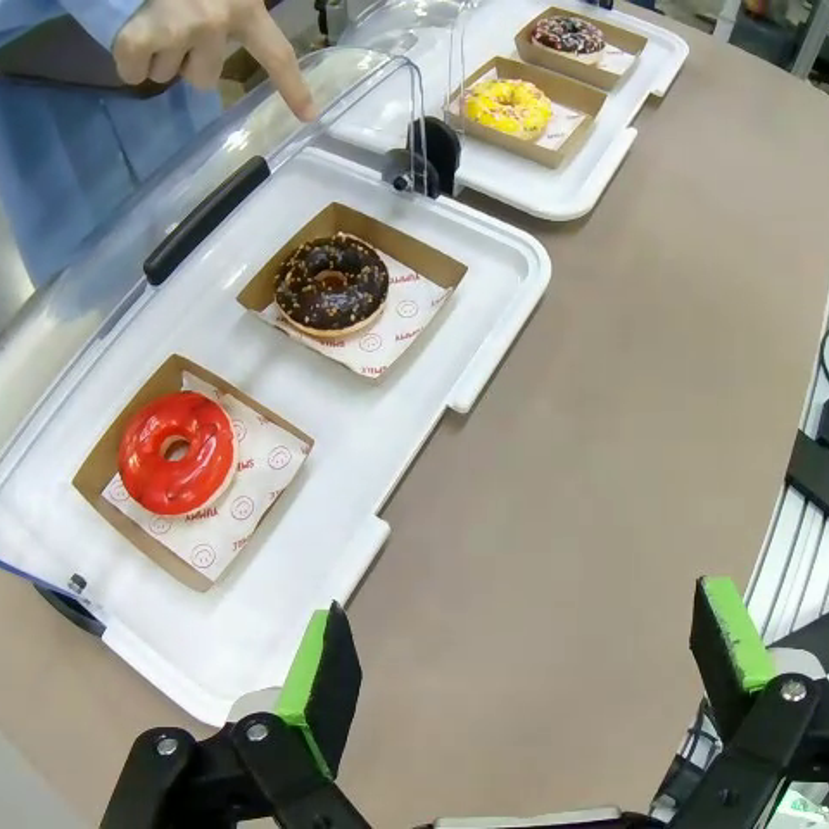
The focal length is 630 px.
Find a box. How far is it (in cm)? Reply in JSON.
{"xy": [569, 94], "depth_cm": 69.8}
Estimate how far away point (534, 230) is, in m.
0.613
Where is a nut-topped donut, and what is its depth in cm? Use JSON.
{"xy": [335, 280], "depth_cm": 51.0}
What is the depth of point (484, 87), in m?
0.652
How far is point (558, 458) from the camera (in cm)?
49.5
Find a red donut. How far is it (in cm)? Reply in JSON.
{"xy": [175, 482], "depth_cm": 39.7}
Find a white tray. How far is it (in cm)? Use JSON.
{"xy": [216, 646], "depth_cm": 36.8}
